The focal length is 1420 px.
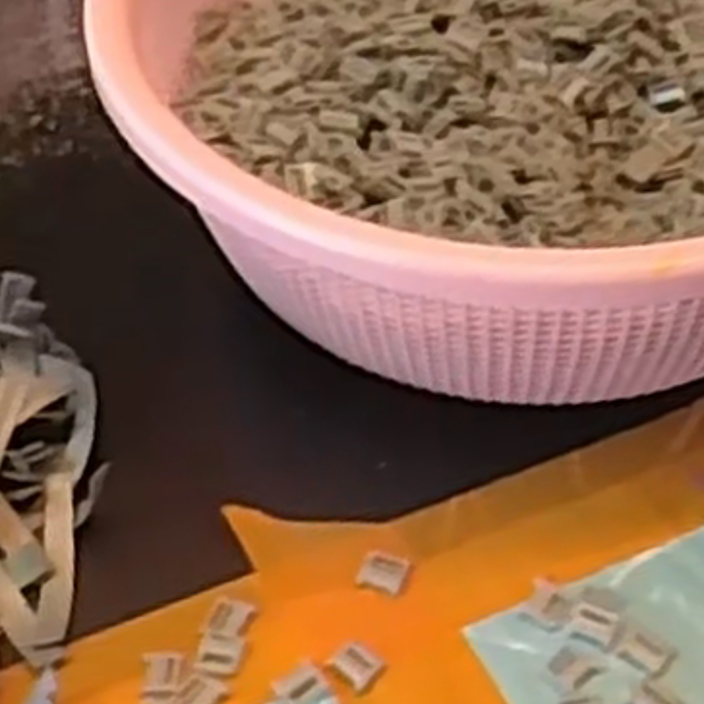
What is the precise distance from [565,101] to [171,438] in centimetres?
17.3

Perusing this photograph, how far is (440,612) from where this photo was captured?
400 millimetres

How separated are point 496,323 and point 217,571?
0.108 meters

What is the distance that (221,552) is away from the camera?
1.369ft

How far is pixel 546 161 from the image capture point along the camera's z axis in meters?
0.457

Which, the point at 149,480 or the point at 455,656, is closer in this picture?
the point at 455,656

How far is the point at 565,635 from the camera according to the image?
392 mm

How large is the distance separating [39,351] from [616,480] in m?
0.183

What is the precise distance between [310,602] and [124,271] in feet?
0.458

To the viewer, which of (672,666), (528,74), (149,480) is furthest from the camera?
(528,74)

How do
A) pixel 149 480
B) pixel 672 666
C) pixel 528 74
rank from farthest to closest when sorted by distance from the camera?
pixel 528 74 → pixel 149 480 → pixel 672 666

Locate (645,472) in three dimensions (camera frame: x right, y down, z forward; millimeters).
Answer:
(89, 37, 433)

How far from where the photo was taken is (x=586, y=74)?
19.15 inches

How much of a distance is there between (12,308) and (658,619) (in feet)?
0.698

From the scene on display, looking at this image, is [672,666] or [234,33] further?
[234,33]

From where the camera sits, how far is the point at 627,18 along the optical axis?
49.4 centimetres

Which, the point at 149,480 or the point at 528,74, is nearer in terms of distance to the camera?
the point at 149,480

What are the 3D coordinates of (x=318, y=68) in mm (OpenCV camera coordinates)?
(-11, -92, 463)

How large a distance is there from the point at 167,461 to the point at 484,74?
16.7 centimetres

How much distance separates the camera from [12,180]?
0.533m

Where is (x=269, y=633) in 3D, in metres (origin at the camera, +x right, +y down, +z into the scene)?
(-0.023, 0.078, 0.395)

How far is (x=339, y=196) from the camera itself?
0.424 meters

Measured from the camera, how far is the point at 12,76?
577mm
